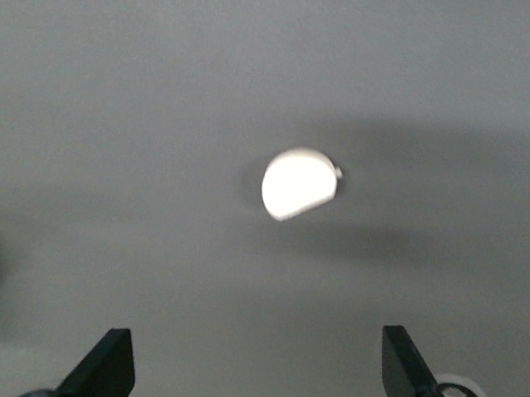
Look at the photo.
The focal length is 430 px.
What lateral and vertical jog brings the TCP onto the line toward the bun at (298, 184) (inches)? Positive means right and down. 0.8, -2.1
tcp to the bun at (298, 184) along the approach axis, how far
Report lengths in inches. 7.8
